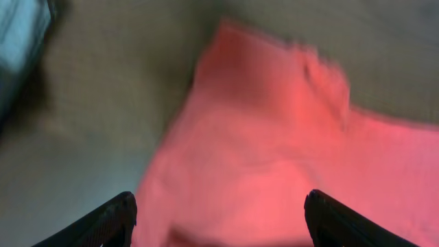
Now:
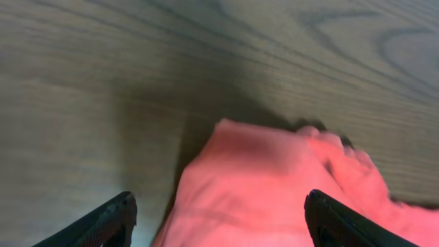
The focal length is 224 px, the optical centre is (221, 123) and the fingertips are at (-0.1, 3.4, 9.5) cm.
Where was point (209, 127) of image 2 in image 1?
[213, 25]
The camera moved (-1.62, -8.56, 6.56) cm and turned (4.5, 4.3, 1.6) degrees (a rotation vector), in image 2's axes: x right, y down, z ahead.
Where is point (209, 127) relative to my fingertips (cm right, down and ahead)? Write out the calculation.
Match in image 1: (213, 25)
Lens distortion: small
Corrected for the turn = (213, 25) rotated by (-4.5, -4.3, -1.6) degrees = (194, 45)
Parallax in y = 45 - 127 = -82 px
Pixels from centre = 45 - 123 = -78 px
Depth = (focal length × move down - pixels from centre × move ahead) / parallax = (224 × (-8.56) - (-78) × 6.56) / (-82) = (-1917.44 - (-511.68)) / (-82) = -1405.76 / (-82) = 17.1 cm
Right of the camera = (x - centre x) × depth / focal length = (209 - 221) × 17.1 / 224 = -0.9 cm
Down from the camera = (y - centre y) × depth / focal length = (127 - 123) × 17.1 / 224 = 0.3 cm
From the fingertips = (right, down, depth) - fingertips = (-0.9, 0.3, 17.1) - (-0.1, 3.4, 9.5) = (-0.8, -3.1, 7.6) cm
Is that point where the fingertips would close? no
